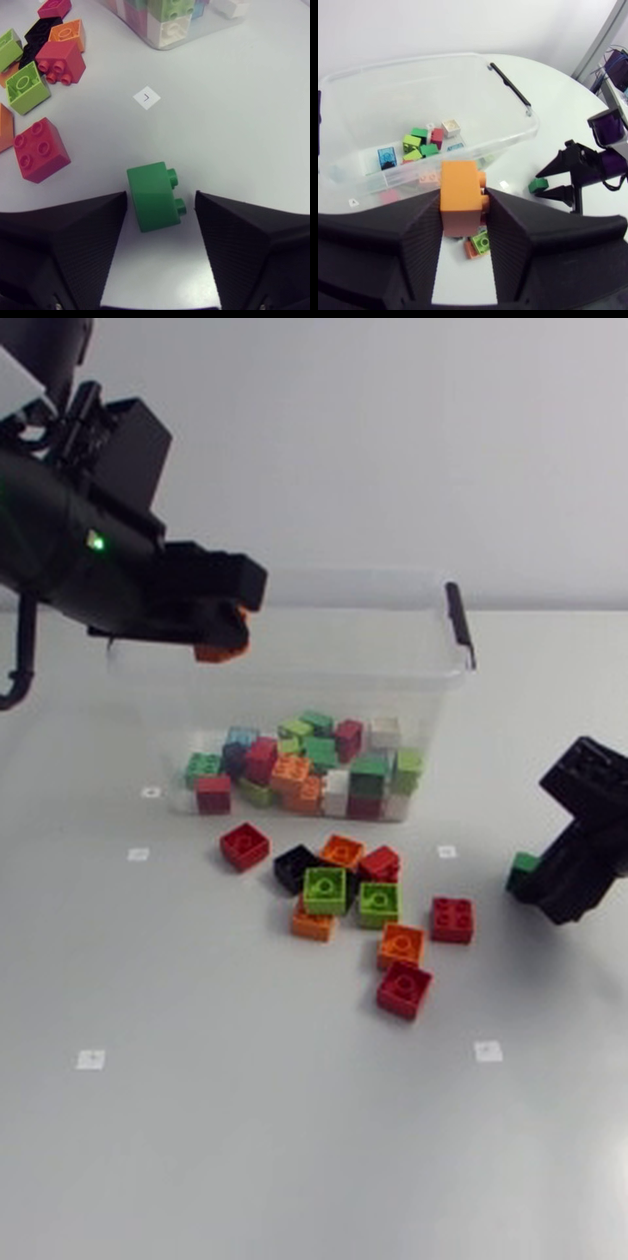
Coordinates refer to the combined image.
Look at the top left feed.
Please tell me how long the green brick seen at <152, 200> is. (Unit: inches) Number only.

1.2

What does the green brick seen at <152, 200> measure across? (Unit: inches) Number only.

0.8

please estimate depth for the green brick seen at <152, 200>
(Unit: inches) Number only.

3.5

